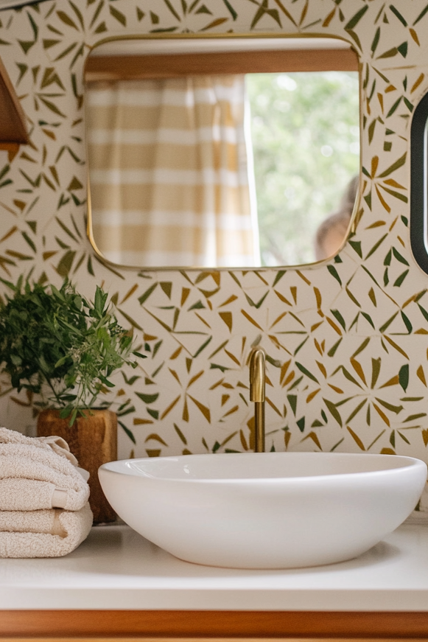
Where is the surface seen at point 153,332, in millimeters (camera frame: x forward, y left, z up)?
(1507, 121, -24)

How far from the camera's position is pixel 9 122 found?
1.42 metres

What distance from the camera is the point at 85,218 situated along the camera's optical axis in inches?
60.3

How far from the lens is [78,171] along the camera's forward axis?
1541 millimetres

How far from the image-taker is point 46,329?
1.33 m

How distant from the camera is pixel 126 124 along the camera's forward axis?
4.98 ft

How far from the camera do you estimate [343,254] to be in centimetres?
150

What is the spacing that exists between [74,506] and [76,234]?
2.06ft

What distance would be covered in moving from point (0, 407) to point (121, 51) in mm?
763

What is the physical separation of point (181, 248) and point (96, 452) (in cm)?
44

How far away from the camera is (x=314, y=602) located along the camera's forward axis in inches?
36.2

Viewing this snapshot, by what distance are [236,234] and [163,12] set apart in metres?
0.48

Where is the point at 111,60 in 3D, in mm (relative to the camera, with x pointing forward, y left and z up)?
(1530, 208, 527)

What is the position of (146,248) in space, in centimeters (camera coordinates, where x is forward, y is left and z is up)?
(151, 14, 15)

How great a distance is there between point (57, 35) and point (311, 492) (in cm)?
111

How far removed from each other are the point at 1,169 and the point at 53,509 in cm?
76

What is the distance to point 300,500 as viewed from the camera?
923mm

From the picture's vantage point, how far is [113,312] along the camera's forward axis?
1.51m
